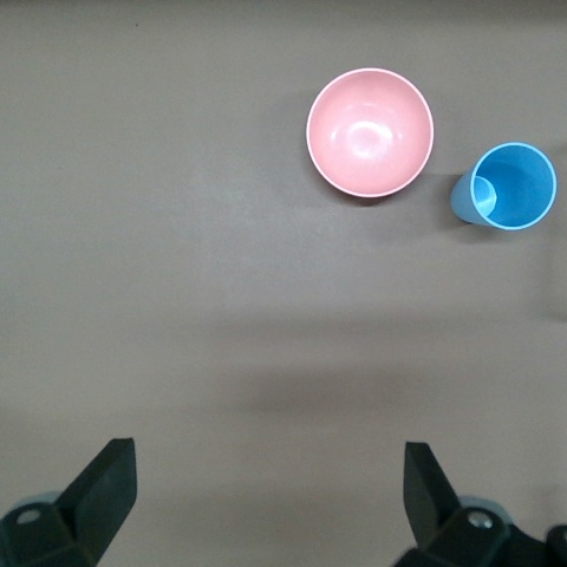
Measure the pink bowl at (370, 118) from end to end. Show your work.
True size ≈ 13.4 cm
Edges: (325, 177), (415, 87)
Apparent size = √((415 - 325)² + (177 - 87)²) = 127 px
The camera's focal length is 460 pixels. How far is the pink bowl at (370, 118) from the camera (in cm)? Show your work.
Depth = focal length × true size / apparent size = 460 × 13.4 / 127 = 48.5 cm
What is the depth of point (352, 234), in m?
0.546
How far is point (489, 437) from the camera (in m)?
0.562
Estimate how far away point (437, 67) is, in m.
0.533
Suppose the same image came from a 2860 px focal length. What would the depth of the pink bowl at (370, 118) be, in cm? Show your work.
Depth = focal length × true size / apparent size = 2860 × 13.4 / 127 = 301.8 cm
